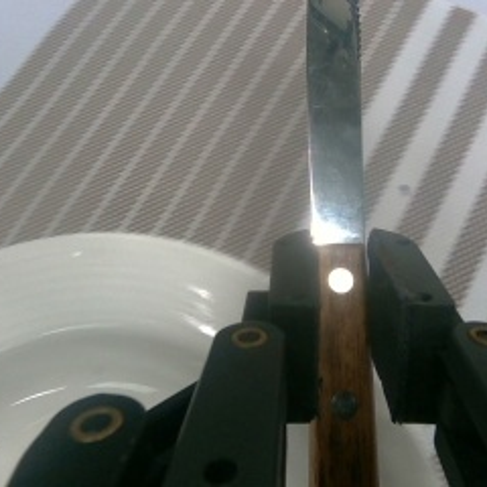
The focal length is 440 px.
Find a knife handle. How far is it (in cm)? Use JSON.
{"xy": [341, 443], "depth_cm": 8.3}
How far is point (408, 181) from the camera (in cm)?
17.8
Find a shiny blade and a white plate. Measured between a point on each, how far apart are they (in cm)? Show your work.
Shiny blade: at (339, 72), depth ≈ 9.7 cm
White plate: at (74, 317), depth ≈ 13.8 cm
Gap across the image ≈ 10.1 cm
Depth gap = 13.8 - 9.7 = 4.1 cm
Straight-line distance = √(gap across the image² + depth gap²) = √(10.1² + 4.1²) = 10.9 cm
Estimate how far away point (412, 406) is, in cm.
7.7
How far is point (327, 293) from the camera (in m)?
0.090
